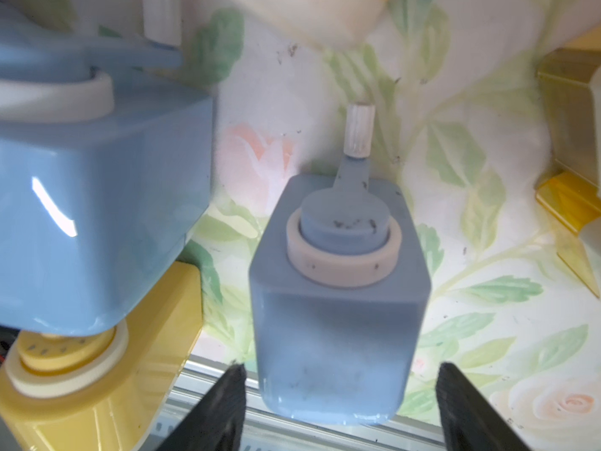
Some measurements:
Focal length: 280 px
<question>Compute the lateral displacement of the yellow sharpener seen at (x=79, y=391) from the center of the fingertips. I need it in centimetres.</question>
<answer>left 10.0</answer>
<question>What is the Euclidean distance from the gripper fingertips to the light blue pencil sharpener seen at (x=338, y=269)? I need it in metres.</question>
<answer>0.040</answer>
